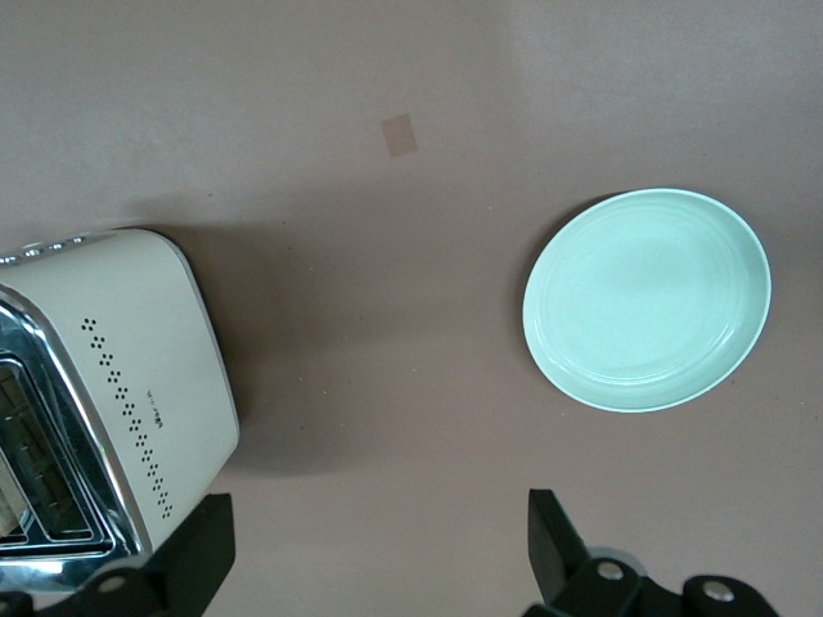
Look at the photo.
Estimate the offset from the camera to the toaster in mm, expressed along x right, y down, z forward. (-205, 72, 341)
